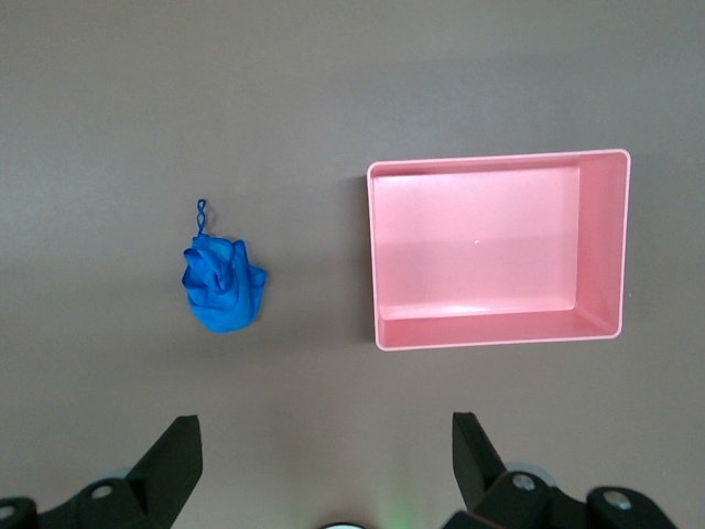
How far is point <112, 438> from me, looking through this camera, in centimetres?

69.1 cm

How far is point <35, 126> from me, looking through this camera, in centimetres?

60.8 cm

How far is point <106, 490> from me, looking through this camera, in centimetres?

10.3 cm

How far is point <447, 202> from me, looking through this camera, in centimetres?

61.9 cm

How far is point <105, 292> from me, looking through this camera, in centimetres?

65.0 cm

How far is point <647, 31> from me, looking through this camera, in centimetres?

57.9 cm

